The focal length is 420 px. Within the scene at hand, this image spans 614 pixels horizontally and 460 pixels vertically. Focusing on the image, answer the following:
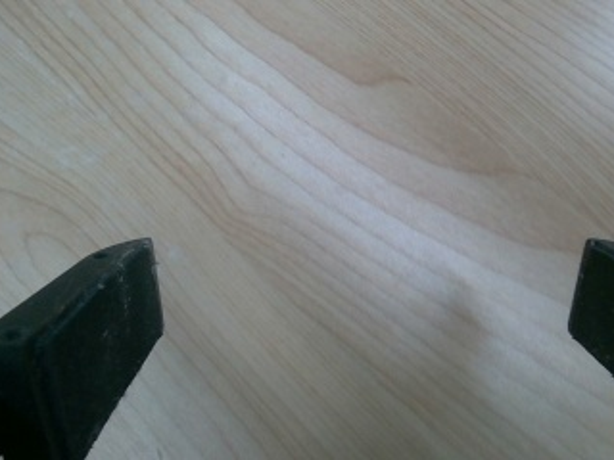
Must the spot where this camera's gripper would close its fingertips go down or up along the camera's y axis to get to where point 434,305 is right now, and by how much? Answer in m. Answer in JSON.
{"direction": "down", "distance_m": 0.018}

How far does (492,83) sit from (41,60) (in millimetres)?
167

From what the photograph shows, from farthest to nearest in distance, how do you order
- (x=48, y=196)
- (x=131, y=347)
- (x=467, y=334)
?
(x=48, y=196)
(x=467, y=334)
(x=131, y=347)

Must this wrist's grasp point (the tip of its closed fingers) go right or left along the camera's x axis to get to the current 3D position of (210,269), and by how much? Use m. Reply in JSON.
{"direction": "left", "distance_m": 0.047}

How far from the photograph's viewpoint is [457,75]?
5.80 inches

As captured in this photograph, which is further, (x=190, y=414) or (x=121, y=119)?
(x=121, y=119)

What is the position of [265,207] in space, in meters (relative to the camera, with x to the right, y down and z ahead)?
(-0.014, -0.007, 0.142)

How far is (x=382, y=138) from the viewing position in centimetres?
14.4

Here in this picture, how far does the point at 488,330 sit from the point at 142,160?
0.422 feet

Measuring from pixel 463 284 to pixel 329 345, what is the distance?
4.7cm

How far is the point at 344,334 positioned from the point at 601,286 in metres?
0.07

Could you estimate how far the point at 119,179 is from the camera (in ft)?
0.48

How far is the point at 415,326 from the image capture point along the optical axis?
12.9 cm

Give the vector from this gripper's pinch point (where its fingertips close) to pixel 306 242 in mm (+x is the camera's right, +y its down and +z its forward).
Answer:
(-16, -2, 26)

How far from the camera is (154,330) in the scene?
9.2 cm

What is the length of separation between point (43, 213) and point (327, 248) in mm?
98

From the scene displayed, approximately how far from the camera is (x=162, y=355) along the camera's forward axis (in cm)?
13.3

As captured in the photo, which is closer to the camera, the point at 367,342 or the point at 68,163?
the point at 367,342

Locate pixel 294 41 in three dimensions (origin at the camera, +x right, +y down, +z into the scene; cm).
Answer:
(-0.4, -7.0, 15.5)

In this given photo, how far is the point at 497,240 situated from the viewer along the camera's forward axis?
0.437 feet

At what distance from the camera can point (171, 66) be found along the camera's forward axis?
157 millimetres

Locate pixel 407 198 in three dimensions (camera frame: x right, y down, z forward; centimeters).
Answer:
(3.4, -1.1, 13.9)

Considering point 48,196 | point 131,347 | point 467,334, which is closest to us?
point 131,347

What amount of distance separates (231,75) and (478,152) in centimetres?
9.3

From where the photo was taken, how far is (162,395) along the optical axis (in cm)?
13.1

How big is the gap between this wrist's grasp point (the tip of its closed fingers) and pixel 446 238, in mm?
38
